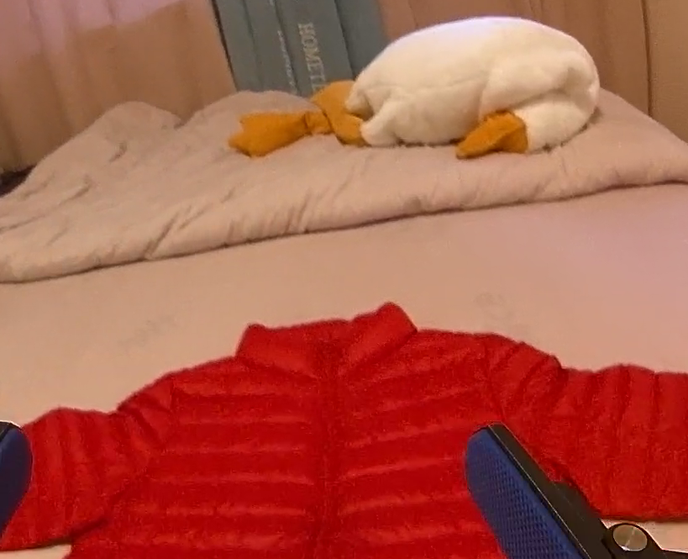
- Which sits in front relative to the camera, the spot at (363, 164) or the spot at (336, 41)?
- the spot at (363, 164)
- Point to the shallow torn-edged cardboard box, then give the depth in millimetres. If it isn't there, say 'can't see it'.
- can't see it
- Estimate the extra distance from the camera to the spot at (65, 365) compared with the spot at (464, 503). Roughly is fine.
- 268 mm
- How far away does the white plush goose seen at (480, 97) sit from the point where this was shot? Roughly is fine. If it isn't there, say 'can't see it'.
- 796 mm
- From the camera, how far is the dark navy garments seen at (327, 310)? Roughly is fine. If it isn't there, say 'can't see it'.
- can't see it
